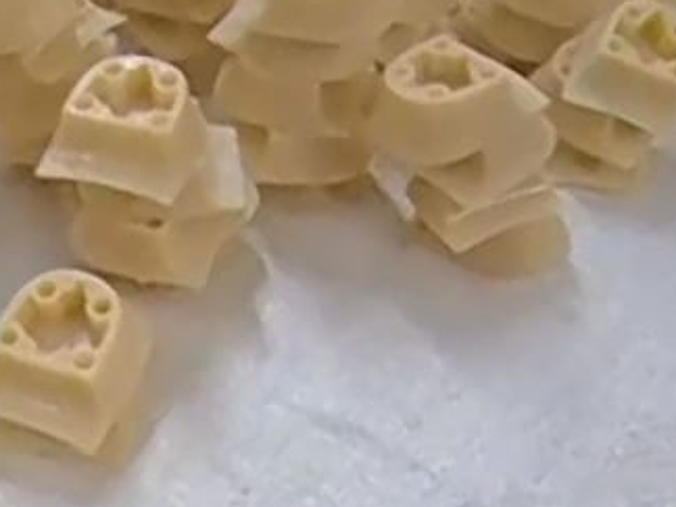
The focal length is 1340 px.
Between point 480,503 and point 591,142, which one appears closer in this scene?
point 480,503

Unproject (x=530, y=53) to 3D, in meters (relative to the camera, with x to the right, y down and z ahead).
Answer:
(0.067, -0.070, 0.469)

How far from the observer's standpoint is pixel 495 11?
46.8 centimetres

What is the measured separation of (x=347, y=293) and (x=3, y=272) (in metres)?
0.105

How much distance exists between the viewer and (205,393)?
0.366 meters

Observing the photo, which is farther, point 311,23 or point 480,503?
point 311,23

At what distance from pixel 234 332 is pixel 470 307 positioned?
0.069 meters

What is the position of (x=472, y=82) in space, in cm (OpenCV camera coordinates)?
(3.8, -4.8, 37.9)

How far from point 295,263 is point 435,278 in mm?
42

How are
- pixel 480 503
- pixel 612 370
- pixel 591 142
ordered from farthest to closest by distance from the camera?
pixel 591 142, pixel 612 370, pixel 480 503

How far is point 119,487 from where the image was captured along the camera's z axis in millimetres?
342

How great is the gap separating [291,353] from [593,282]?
0.318 feet

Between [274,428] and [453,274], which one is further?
[453,274]

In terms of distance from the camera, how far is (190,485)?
34.5cm

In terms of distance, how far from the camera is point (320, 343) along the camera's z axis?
0.382 meters

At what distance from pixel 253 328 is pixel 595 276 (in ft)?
0.350

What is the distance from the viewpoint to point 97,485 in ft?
1.120

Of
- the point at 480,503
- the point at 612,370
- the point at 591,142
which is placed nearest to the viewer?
the point at 480,503

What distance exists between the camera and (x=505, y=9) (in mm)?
464

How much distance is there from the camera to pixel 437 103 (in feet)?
1.228

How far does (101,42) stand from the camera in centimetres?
41.7

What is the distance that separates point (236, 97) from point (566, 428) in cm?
14.1

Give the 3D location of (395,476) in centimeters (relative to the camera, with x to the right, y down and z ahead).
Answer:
(1.5, 5.8, 35.1)
